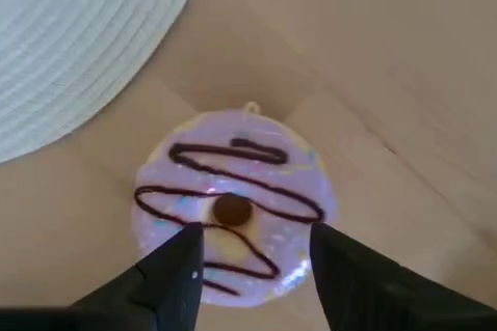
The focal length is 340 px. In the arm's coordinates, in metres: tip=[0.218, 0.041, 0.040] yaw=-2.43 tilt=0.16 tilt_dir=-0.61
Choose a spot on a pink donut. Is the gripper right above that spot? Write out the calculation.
Pink donut: pixel (232, 200)
Spot straight below the gripper: (262, 229)
Offset right in the picture ≈ -0.011 m
Offset up in the picture ≈ 0.010 m
Picture right, in the arm's axes = (cos(yaw), sin(yaw)) = (cos(-2.43), sin(-2.43)) = (-0.757, -0.653)
Picture up, in the arm's axes = (-sin(yaw), cos(yaw)) = (0.653, -0.757)
Move = offset right × picture right + offset up × picture up = -0.011 × (-0.757, -0.653) + 0.010 × (0.653, -0.757) = (0.015, 0.000) m
Target = tip + move = (0.218, 0.041) + (0.015, 0.000) = (0.233, 0.041) m
Length of the move = √(0.015² + 0.000²) = 0.015 m
Lined up (within 0.02 m)? 0.015 < 0.02, so yes
